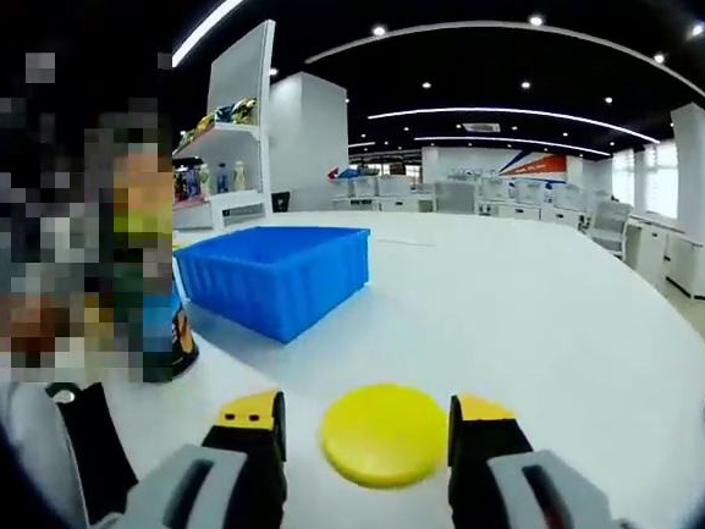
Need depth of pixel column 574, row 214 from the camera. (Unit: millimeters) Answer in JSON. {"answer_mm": 1613}
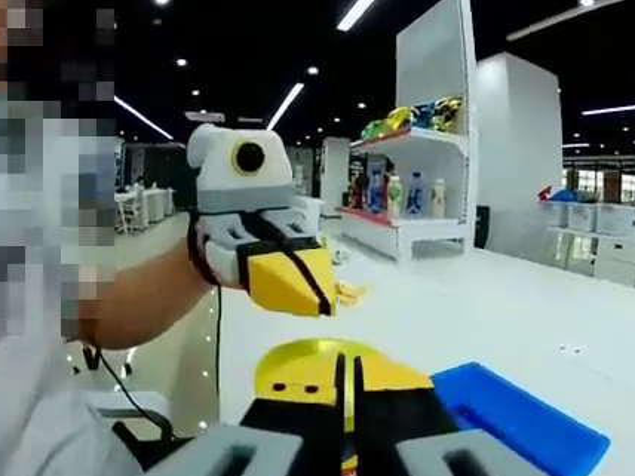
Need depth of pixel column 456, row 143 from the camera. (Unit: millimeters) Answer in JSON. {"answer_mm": 1174}
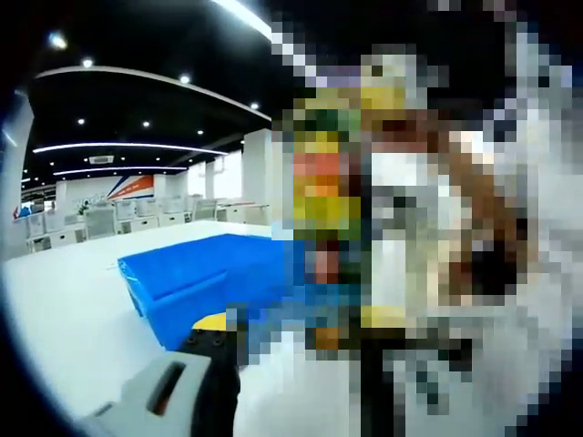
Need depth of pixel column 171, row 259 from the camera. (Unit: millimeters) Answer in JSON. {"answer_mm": 244}
